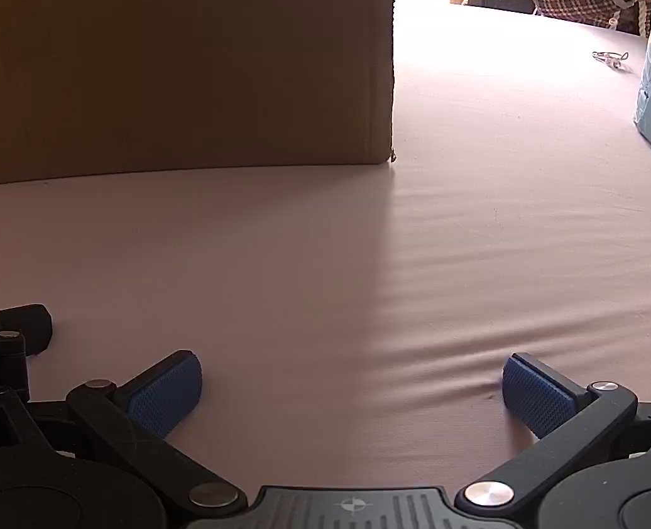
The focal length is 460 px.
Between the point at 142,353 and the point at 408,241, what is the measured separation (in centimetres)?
12.8

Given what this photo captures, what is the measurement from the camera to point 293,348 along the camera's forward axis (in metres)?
0.17

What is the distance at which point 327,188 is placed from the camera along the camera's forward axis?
25.6cm

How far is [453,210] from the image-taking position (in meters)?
0.24

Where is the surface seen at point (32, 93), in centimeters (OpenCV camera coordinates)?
(-17.4, -9.7, 22.6)

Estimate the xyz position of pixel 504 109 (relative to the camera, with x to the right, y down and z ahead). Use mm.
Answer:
(146, -127, 353)

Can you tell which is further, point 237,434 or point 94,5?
point 94,5

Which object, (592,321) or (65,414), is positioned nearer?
(65,414)

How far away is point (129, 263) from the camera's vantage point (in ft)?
0.69

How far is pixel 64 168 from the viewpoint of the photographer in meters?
0.26

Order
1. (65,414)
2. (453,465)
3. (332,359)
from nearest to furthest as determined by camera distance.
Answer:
(65,414) → (453,465) → (332,359)

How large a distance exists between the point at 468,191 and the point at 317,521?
0.23 metres

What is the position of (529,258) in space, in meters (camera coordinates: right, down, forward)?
(0.095, -0.002, 0.206)

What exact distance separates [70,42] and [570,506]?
0.906 feet

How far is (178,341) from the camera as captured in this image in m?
0.17

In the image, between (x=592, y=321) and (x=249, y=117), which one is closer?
(x=592, y=321)

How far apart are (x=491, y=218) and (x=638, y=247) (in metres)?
0.09

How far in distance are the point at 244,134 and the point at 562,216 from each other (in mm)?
180

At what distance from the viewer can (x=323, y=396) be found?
154mm

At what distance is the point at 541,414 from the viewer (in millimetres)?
107

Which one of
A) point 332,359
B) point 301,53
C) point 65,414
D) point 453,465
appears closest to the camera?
point 65,414

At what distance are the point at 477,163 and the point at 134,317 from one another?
21.6 centimetres

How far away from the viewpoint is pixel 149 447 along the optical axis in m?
0.07
